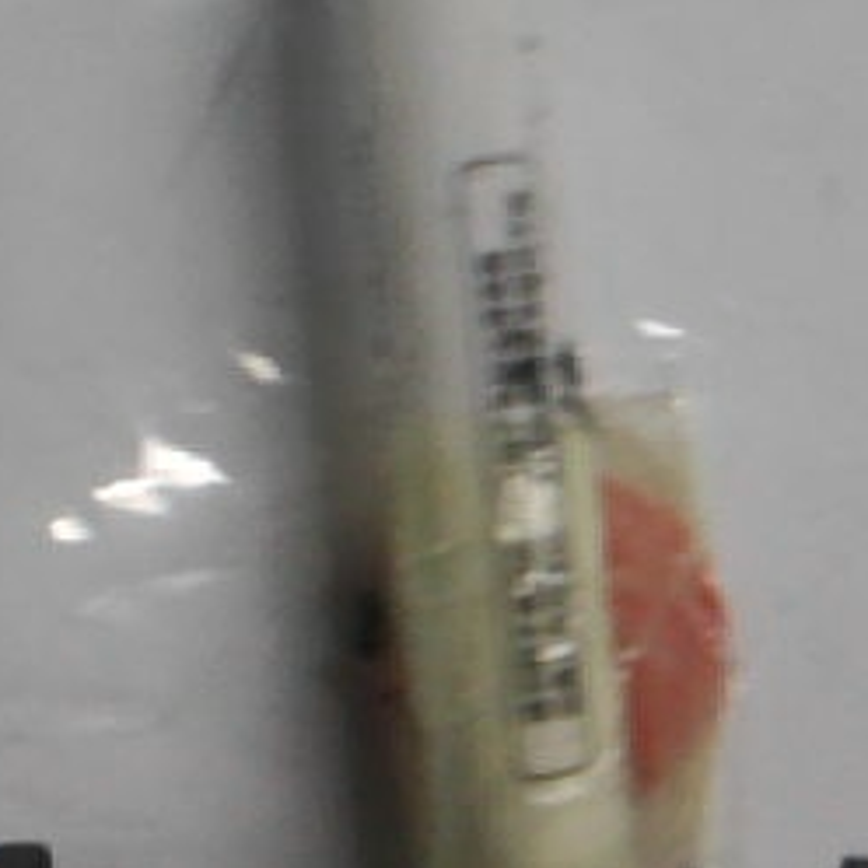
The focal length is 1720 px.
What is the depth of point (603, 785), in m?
0.131
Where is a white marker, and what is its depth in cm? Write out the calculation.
Position in the image: (488, 474)
Endpoints: (393, 591), (605, 567)
Apparent size = √((605 − 393)² + (591 − 567)²) = 213 px
Actual size ≈ 1.6 cm
Depth = focal length × actual size ÷ apparent size = 1720 × 1.6 ÷ 213 = 12.9 cm
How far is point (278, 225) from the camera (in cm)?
13.8
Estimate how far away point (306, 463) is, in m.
0.140
